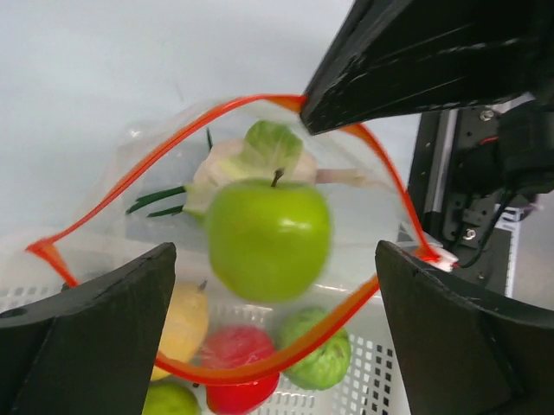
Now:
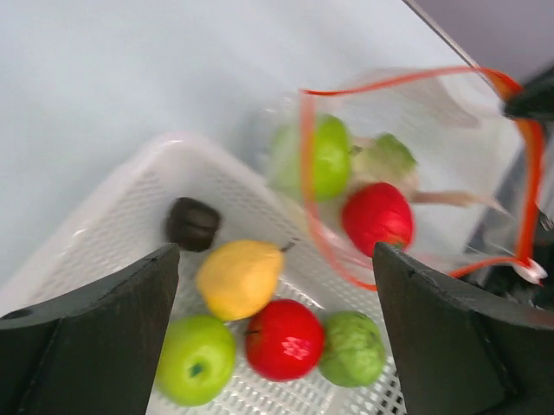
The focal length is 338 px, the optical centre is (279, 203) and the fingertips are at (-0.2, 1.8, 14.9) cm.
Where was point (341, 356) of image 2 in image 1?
[299, 374]
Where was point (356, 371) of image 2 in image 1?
[320, 381]
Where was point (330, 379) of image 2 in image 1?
[303, 388]
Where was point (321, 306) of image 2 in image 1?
[268, 308]
